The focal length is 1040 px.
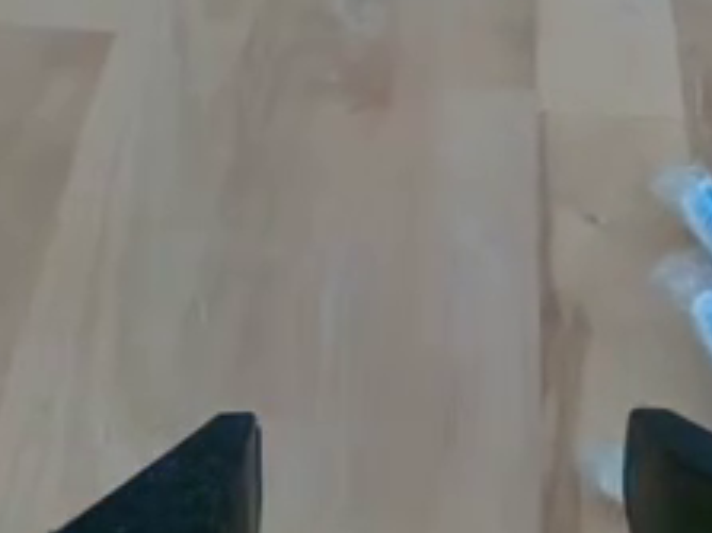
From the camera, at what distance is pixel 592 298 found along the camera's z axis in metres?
0.289

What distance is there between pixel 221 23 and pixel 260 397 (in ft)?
0.458

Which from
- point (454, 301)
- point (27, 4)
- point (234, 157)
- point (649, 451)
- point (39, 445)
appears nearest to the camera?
point (649, 451)

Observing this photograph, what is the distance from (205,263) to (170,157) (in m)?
0.041

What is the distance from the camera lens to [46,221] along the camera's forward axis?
296mm

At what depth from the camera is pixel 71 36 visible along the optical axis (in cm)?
33.8

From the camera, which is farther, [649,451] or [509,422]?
[509,422]

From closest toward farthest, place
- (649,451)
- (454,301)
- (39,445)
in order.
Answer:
1. (649,451)
2. (39,445)
3. (454,301)

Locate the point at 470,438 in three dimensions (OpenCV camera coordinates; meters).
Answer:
(0.029, 0.044, 0.264)

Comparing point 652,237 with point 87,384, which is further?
point 652,237

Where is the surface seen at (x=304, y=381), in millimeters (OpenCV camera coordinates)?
(-14, 30, 271)

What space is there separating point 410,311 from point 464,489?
5.3cm

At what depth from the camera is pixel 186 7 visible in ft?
1.141

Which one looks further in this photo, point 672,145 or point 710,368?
point 672,145

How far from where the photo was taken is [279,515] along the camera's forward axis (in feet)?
0.821

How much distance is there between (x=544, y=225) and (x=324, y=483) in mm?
102

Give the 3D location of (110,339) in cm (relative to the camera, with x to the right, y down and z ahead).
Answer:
(-6.6, 2.0, 27.6)

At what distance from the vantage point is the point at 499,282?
291mm

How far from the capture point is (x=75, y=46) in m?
0.336

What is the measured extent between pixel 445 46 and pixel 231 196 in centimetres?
9.3

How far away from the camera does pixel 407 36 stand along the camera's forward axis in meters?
0.344

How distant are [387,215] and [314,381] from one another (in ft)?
0.191

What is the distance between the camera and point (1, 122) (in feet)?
1.039
